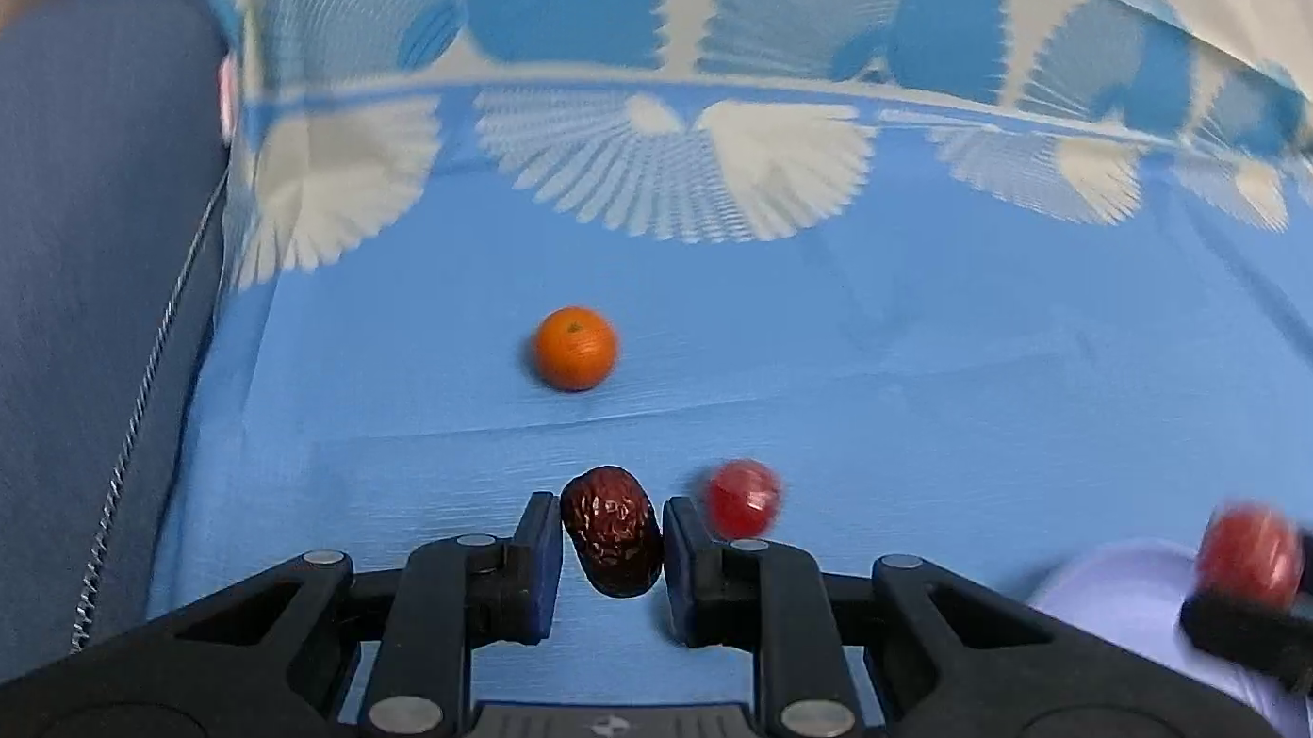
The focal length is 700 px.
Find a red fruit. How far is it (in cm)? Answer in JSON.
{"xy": [743, 487], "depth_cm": 27.0}
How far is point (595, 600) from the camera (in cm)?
25.6
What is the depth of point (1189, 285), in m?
0.40
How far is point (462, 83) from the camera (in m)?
0.43
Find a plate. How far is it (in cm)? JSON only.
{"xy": [1125, 594], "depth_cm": 23.9}
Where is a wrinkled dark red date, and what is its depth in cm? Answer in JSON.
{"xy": [607, 509], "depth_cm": 14.4}
